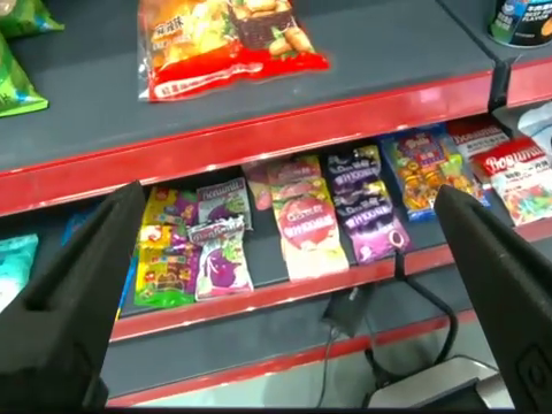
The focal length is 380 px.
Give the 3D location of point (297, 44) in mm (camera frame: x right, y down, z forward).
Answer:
(20, -153, 360)

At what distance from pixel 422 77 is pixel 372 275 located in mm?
437

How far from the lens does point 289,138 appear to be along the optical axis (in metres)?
0.36

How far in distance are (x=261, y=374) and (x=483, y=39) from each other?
906 millimetres

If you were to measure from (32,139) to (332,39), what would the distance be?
31.6 cm

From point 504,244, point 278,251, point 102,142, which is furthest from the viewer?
point 278,251

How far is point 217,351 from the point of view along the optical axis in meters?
0.99

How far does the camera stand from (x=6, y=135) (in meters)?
0.35

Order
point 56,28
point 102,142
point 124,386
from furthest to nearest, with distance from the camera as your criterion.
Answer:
point 124,386, point 56,28, point 102,142

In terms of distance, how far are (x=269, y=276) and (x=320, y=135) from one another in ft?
1.27

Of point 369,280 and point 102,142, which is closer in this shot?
point 102,142

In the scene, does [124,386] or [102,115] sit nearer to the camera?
[102,115]

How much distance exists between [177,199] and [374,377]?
2.308ft

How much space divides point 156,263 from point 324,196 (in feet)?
1.13

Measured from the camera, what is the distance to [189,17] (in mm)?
342

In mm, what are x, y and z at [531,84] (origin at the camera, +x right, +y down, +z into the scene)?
(253, -121, 383)

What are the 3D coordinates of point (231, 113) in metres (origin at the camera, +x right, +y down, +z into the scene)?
(-0.041, -0.086, 0.349)

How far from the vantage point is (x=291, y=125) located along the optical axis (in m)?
0.36

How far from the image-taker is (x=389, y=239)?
714 millimetres

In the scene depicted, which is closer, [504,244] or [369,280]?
[504,244]

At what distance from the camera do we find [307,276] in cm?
69.2

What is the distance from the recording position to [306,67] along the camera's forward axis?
373 millimetres

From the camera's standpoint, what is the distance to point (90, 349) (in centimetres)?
8.5
